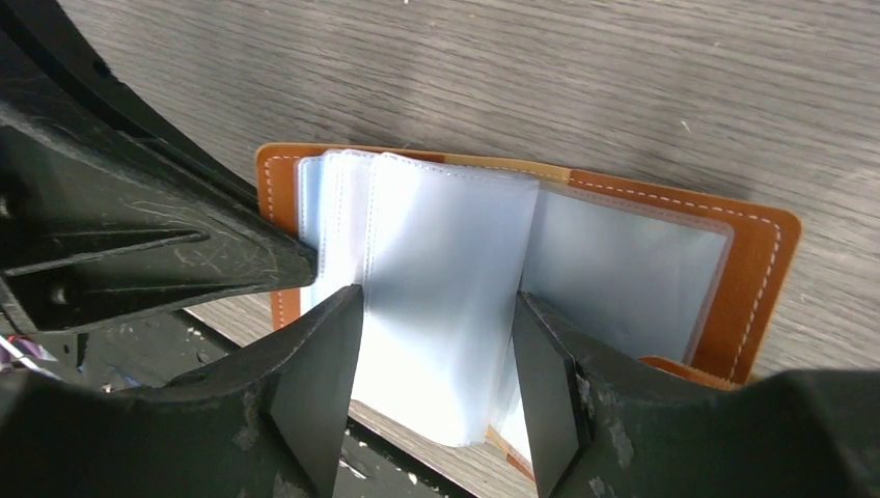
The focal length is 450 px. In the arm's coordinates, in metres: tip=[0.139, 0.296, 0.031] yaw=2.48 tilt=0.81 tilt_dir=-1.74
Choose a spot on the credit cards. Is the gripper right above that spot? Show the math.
Credit cards: at (445, 238)
Going straight down, the gripper lands at: (433, 301)
Error right in the image ≈ 0.009 m
Error up in the image ≈ 0.023 m
Image right, in the arm's axes = (cos(yaw), sin(yaw)) = (cos(2.48), sin(2.48)) = (-0.789, 0.614)
Image up, in the arm's axes = (-sin(yaw), cos(yaw)) = (-0.614, -0.789)
Move = error right · image right + error up · image up = 0.009 · (-0.789, 0.614) + 0.023 · (-0.614, -0.789) = (-0.021, -0.013) m
Target = tip + move = (0.139, 0.296) + (-0.021, -0.013) = (0.118, 0.283) m
Length of the move = √((-0.021)² + (-0.013)²) = 0.025 m
Lined up (within 0.02 m)? 0.025 ≥ 0.02, so no
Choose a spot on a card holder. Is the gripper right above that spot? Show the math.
Card holder: at (763, 259)
Going straight down, the gripper lands at: (433, 301)
Error right in the image ≈ 0.088 m
Error up in the image ≈ 0.023 m
Image right, in the arm's axes = (cos(yaw), sin(yaw)) = (cos(2.48), sin(2.48)) = (-0.789, 0.614)
Image up, in the arm's axes = (-sin(yaw), cos(yaw)) = (-0.614, -0.789)
Move = error right · image right + error up · image up = 0.088 · (-0.789, 0.614) + 0.023 · (-0.614, -0.789) = (-0.084, 0.036) m
Target = tip + move = (0.139, 0.296) + (-0.084, 0.036) = (0.055, 0.332) m
Length of the move = √((-0.084)² + 0.036²) = 0.091 m
Lined up (within 0.02 m)? 0.091 ≥ 0.02, so no
